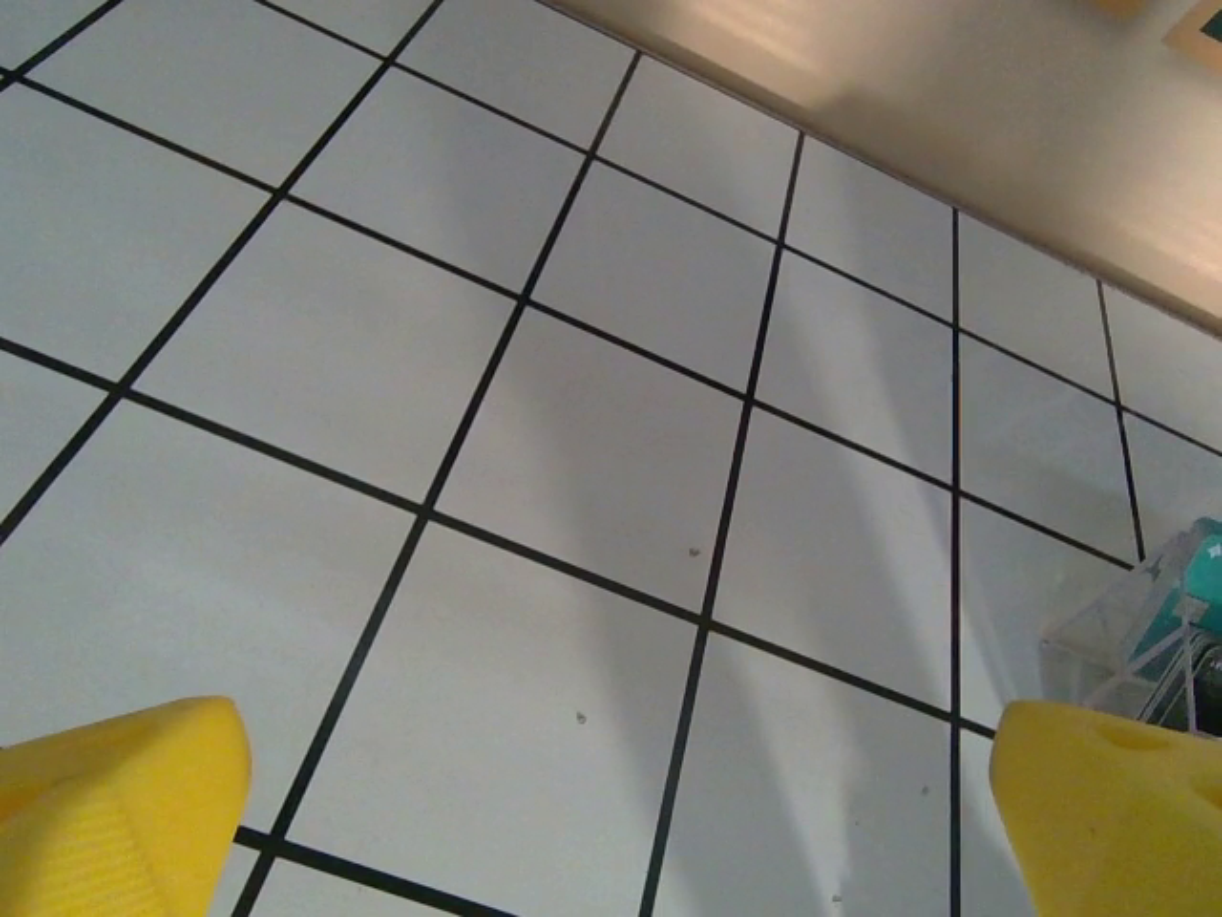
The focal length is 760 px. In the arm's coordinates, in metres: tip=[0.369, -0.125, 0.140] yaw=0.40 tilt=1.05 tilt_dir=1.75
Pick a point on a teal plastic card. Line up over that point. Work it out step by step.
Teal plastic card: pixel (1201, 568)
Spot straight below the gripper: (443, 833)
Offset right in the image ≈ 0.233 m
Offset up in the image ≈ 0.082 m
Image right, in the arm's axes = (cos(yaw), sin(yaw)) = (cos(0.40), sin(0.40)) = (0.921, 0.389)
Image up, in the arm's axes = (-sin(yaw), cos(yaw)) = (-0.389, 0.921)
Move = offset right * image right + offset up * image up = 0.233 * (0.921, 0.389) + 0.082 * (-0.389, 0.921) = (0.183, 0.166) m
Goal = tip + move = (0.369, -0.125) + (0.183, 0.166) = (0.552, 0.041) m
Distance to move = sqrt(0.183^2 + 0.166^2) = 0.247 m
Lined up already (within 0.02 m)? 0.247 >= 0.02, so no
